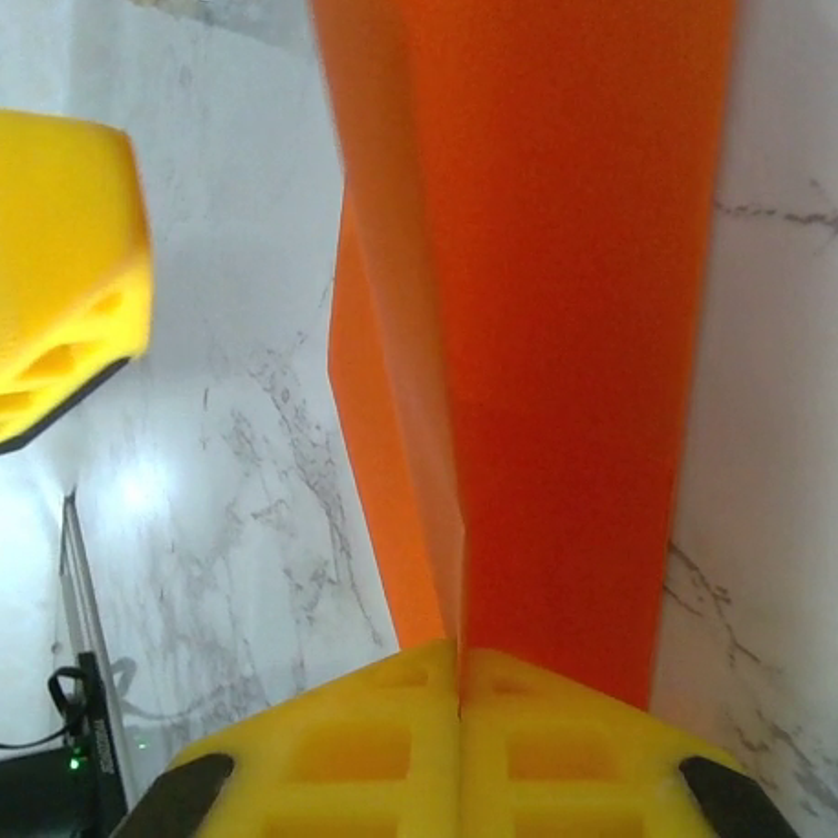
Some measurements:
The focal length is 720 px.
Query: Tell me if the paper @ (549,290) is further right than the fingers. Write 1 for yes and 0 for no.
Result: 1
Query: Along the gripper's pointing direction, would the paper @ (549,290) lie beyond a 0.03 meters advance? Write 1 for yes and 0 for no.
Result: 0
